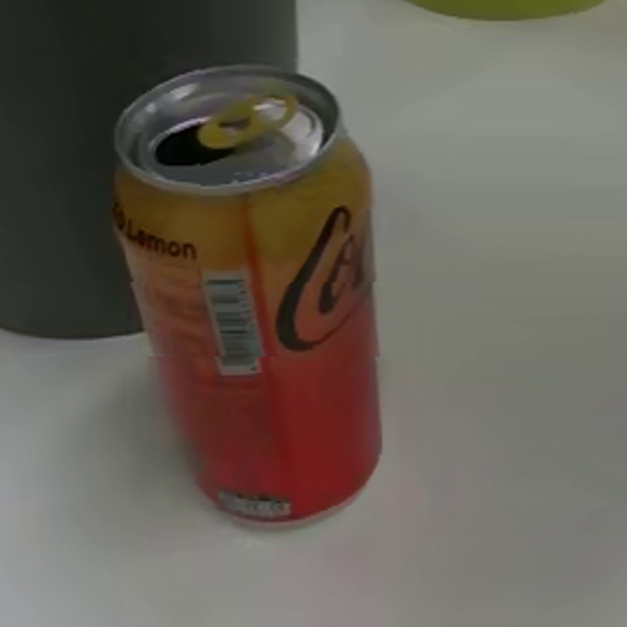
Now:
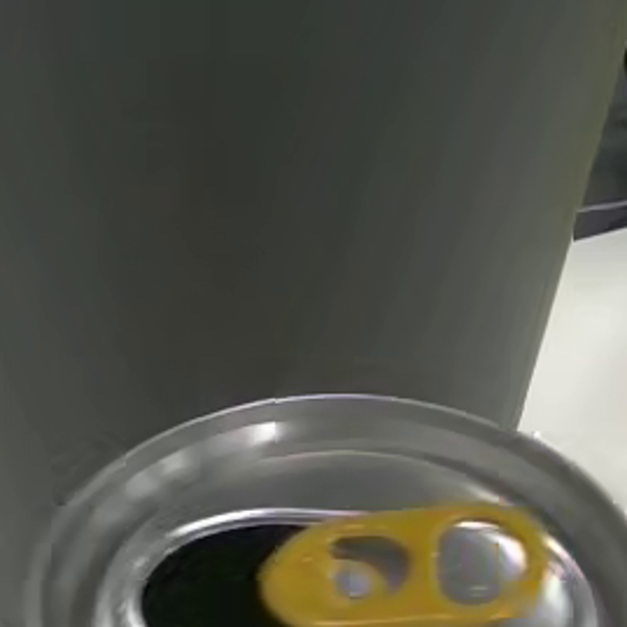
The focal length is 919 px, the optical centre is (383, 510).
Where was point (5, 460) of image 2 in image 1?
[11, 193]
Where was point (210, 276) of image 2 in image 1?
[114, 37]
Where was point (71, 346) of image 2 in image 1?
[45, 101]
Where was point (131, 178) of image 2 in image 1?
out of view
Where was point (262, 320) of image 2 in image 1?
[146, 58]
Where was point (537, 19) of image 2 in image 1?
out of view
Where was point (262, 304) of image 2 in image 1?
[144, 48]
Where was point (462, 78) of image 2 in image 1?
out of view
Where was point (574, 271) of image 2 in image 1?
out of view
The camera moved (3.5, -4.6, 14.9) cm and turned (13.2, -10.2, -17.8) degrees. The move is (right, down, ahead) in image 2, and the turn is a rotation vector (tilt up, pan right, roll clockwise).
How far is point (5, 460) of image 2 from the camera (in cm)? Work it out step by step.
Same point in image 1: (11, 193)
Lens distortion: small
Without the rotation = (11, 193) rotated by (-13.2, 10.2, 17.8) degrees = (275, 359)
Disparity in x = 275 - 5 = 270 px
Pixels from centre = 275 - 383 = -108 px
Depth = (focal length * move right - pixels from centre * move ahead) / disparity = (919 * 3.5 - (-108) * 14.9) / 270 = (3216.5 - (-1609.2)) / 270 = 4825.7 / 270 = 17.9 cm
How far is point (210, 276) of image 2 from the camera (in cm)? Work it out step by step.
Same point in image 1: (114, 37)
Lens distortion: small
Without the rotation = (114, 37) rotated by (-13.2, 10.2, 17.8) degrees = (407, 257)
Disparity in x = 407 - 210 = 197 px
Pixels from centre = 407 - 383 = 24 px
Depth = (focal length * move right - pixels from centre * move ahead) / disparity = (919 * 3.5 - 24 * 14.9) / 197 = (3216.5 - 357.6) / 197 = 2858.9 / 197 = 14.5 cm
